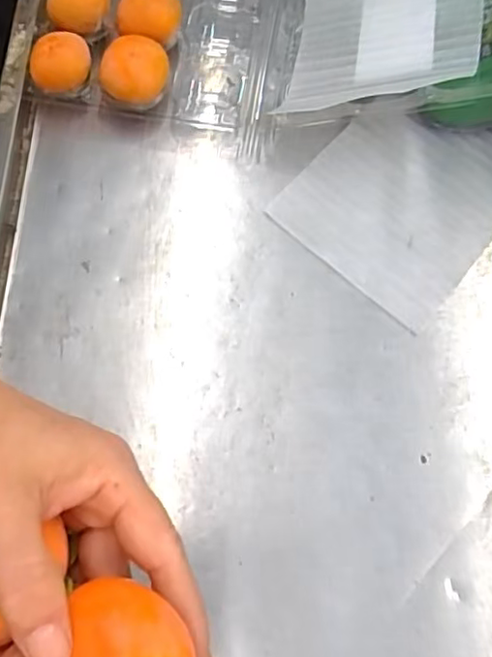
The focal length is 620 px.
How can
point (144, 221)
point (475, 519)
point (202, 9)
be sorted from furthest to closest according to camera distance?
point (202, 9) > point (144, 221) > point (475, 519)

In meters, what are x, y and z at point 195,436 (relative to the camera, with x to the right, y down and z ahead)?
(-0.037, 0.074, 0.444)

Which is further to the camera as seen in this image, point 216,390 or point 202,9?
point 202,9

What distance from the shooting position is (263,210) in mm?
503

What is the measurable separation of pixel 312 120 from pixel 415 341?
0.613 feet

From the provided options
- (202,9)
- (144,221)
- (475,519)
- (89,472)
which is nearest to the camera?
(89,472)

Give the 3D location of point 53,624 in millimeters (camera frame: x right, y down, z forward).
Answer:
(-58, 88, 191)

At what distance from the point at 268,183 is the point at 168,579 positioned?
1.180ft

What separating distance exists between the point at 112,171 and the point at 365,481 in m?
0.31

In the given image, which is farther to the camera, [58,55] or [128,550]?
[58,55]

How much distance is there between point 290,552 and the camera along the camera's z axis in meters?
0.43

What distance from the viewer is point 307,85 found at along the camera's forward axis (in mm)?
524

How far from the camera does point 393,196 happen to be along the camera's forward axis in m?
0.51

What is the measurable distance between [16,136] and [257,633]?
41.6cm

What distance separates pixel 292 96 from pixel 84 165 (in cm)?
18.8

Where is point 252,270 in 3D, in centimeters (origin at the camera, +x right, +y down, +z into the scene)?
(0.4, -4.7, 48.9)

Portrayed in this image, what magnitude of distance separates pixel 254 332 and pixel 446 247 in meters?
0.17

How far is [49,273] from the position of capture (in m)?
0.47

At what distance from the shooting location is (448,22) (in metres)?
0.49

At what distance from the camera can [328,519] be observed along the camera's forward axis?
0.44 metres

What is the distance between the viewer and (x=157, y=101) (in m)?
0.51

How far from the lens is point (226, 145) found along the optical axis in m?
0.53
